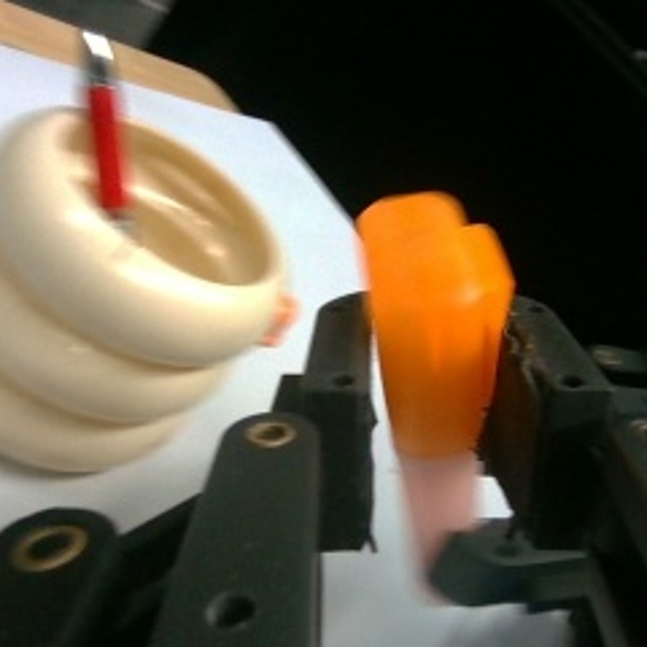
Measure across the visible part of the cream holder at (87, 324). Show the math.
True size ≈ 12.6 cm
Opposite edges: (29, 462), (178, 145)
Apparent size = √((178 - 29)² + (462 - 145)²) = 350 px
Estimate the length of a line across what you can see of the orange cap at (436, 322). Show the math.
True size ≈ 2.1 cm
Opposite edges: (375, 333), (508, 311)
Apparent size = √((508 - 375)² + (333 - 311)²) = 135 px
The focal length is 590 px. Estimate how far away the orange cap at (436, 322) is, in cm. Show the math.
Distance from the camera = focal length × true size / apparent size = 590 × 2.1 / 135 = 9.2 cm
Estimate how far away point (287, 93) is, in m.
1.35
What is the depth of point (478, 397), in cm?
9.6
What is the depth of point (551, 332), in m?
0.09
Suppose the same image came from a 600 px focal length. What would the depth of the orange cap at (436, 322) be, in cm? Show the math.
Distance from the camera = focal length × true size / apparent size = 600 × 2.1 / 135 = 9.3 cm
